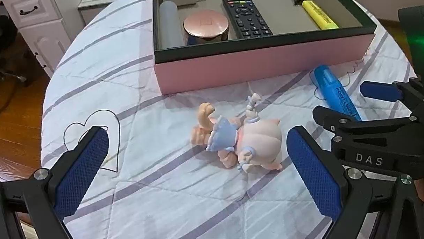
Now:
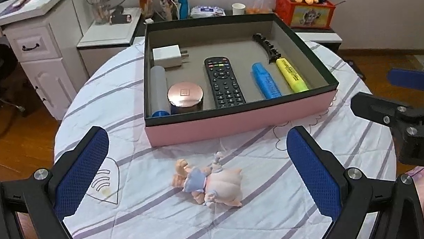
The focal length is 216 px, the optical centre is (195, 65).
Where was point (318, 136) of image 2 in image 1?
[359, 86]
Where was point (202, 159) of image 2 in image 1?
[228, 109]
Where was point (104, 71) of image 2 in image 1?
[105, 14]
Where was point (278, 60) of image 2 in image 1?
[305, 2]
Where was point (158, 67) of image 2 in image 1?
[169, 2]
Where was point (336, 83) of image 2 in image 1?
[373, 25]
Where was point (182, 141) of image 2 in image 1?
[201, 85]
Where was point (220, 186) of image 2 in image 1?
[258, 141]
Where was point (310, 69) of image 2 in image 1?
[341, 12]
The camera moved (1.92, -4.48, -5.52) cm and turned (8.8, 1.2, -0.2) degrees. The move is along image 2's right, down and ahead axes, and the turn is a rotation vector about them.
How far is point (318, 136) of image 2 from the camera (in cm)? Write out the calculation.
Same point in image 1: (359, 86)
Lens distortion: too large to triangulate
Depth ≈ 26.5 cm
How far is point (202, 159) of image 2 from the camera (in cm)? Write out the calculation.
Same point in image 1: (228, 109)
Lens distortion: too large to triangulate
Depth ≈ 25.5 cm
